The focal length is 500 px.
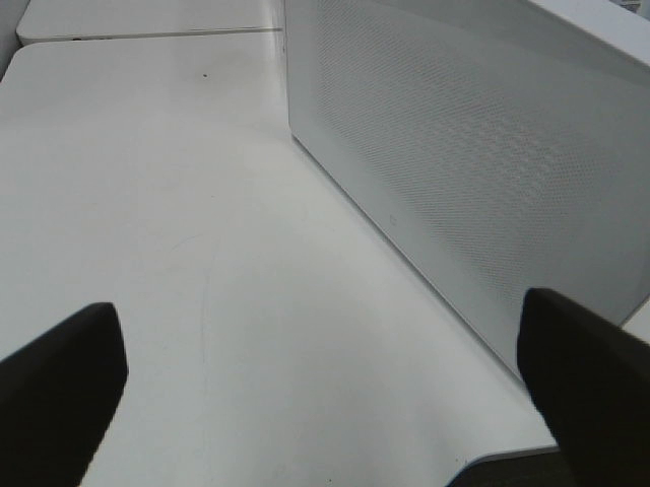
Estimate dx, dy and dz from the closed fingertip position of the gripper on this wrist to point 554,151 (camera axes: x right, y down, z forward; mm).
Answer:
(119, -68, 140)

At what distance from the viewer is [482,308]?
0.38 m

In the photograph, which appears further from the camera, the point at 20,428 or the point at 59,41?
the point at 59,41

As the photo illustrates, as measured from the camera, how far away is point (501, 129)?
0.28 metres

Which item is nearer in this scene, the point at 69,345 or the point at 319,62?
the point at 69,345

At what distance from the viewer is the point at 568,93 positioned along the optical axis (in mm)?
240

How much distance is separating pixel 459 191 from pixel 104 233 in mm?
317

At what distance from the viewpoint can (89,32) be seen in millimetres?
684

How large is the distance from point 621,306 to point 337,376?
195 mm

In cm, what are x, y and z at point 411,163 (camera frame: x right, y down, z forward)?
(6.6, -4.3, 37.4)

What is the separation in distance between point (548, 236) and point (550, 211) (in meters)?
0.02

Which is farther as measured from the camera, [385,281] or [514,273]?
[385,281]

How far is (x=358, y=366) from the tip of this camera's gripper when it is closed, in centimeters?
27.2

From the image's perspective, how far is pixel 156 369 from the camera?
37.5 centimetres

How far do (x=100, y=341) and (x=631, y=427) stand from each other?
10.2 centimetres

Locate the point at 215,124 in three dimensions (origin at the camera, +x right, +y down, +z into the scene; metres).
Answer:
(-0.121, -0.109, 0.565)

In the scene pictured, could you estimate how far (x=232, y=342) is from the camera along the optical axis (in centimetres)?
39.1

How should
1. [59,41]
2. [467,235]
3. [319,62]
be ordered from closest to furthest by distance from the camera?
[467,235] → [319,62] → [59,41]

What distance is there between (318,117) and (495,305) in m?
0.23

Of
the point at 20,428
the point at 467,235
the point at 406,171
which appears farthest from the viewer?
the point at 406,171

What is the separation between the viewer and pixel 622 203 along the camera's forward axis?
24.0 cm

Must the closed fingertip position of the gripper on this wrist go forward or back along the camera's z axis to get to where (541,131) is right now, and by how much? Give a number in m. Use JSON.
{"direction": "forward", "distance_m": 0.141}

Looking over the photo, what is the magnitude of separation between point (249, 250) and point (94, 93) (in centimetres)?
30.7

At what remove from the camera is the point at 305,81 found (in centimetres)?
46.7

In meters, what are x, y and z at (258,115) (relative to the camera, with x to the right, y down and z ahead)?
(-0.075, -0.123, 0.579)

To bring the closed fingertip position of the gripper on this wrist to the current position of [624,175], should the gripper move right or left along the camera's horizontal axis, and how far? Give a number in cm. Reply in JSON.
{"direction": "right", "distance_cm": 13.8}

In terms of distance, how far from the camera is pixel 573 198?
26.3cm
